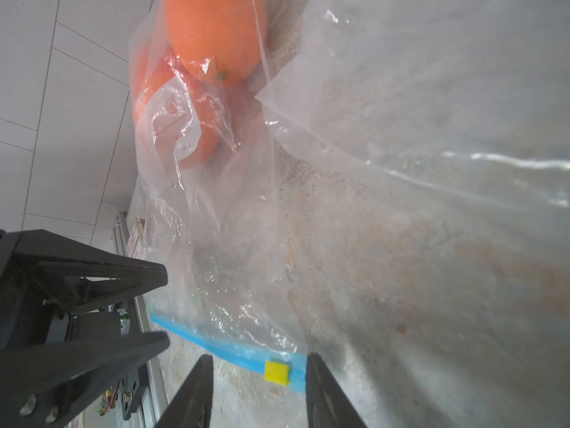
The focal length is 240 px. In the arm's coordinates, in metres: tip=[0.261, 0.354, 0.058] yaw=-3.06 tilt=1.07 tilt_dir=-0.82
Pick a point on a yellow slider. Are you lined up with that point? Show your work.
Yellow slider: at (277, 372)
Going straight down, the gripper lands at: (330, 346)
Gap right in the image ≈ -0.029 m
Gap up in the image ≈ -0.016 m
Image right, in the arm's axes = (cos(yaw), sin(yaw)) = (cos(-3.06), sin(-3.06)) = (-0.997, -0.082)
Image up, in the arm's axes = (-sin(yaw), cos(yaw)) = (0.082, -0.997)
Move = gap right × image right + gap up × image up = -0.029 × (-0.997, -0.082) + (-0.016) × (0.082, -0.997) = (0.028, 0.018) m
Target = tip + move = (0.261, 0.354) + (0.028, 0.018) = (0.289, 0.372) m
Distance to move = √(0.028² + 0.018²) = 0.033 m
Lined up (within 0.02 m)? 0.033 ≥ 0.02, so no
